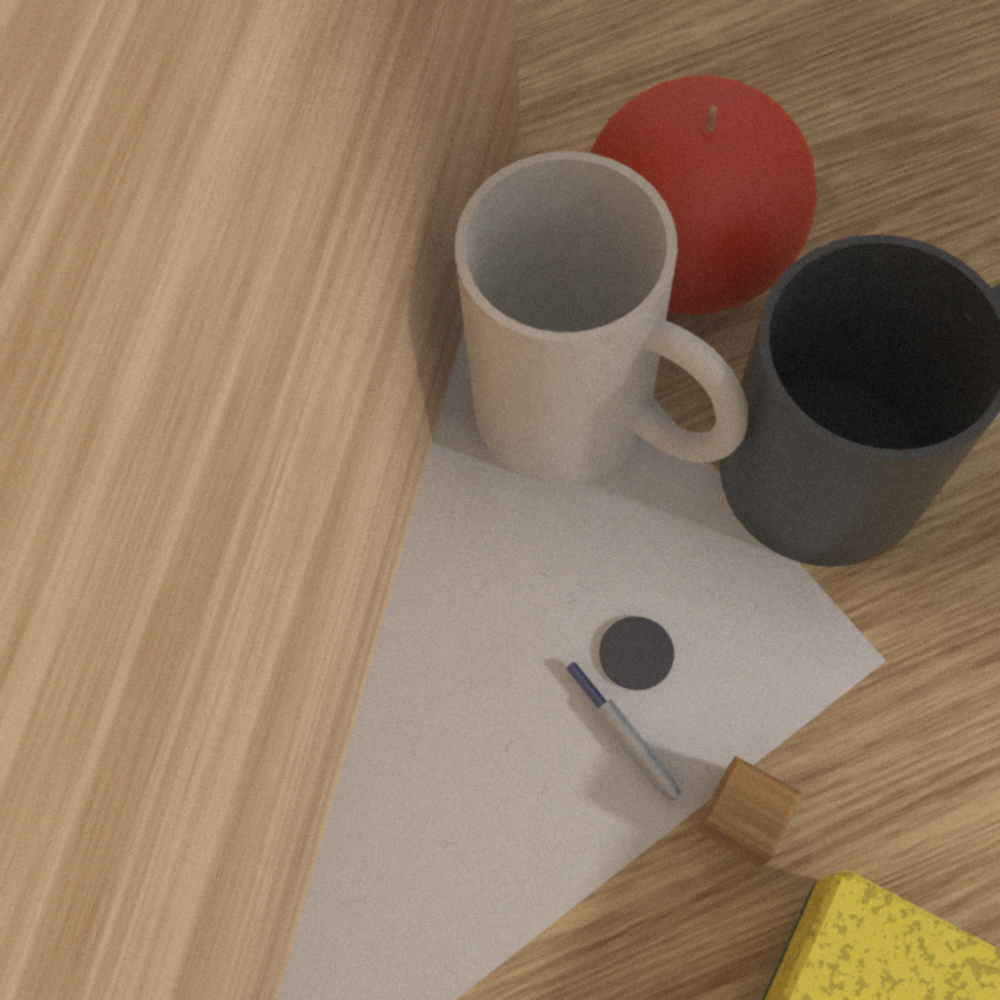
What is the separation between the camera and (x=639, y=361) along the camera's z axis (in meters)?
0.398

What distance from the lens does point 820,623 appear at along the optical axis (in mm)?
445

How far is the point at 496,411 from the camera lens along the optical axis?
1.416ft

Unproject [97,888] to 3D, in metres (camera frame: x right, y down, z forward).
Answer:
(-0.073, 0.070, 0.233)

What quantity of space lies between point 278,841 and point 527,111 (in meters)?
0.313

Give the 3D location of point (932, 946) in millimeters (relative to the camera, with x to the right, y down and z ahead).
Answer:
(124, 128, 369)

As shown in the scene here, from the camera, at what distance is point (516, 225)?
1.364ft

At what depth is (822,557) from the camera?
17.47 inches

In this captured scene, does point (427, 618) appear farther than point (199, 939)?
Yes

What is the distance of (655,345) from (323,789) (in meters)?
0.173

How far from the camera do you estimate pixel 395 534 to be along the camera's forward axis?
17.35 inches

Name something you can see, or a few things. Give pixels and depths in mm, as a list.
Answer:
- coin [636, 653]: 441 mm
- plug [628, 736]: 425 mm

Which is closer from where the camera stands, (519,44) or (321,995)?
(321,995)

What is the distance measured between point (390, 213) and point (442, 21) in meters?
0.059

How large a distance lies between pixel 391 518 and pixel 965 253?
0.812 feet

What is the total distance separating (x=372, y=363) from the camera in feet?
1.175

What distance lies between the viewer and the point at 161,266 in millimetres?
205

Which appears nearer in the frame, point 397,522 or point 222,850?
point 222,850
